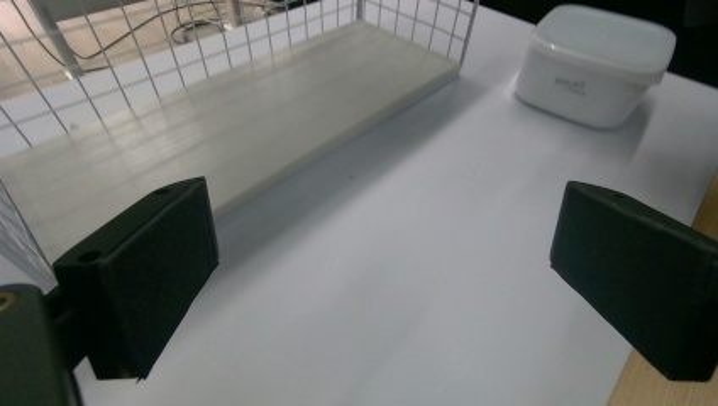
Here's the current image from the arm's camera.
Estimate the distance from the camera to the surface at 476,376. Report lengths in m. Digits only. 0.195
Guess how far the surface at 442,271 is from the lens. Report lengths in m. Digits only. 0.238
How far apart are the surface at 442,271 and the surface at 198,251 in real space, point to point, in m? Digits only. 0.180
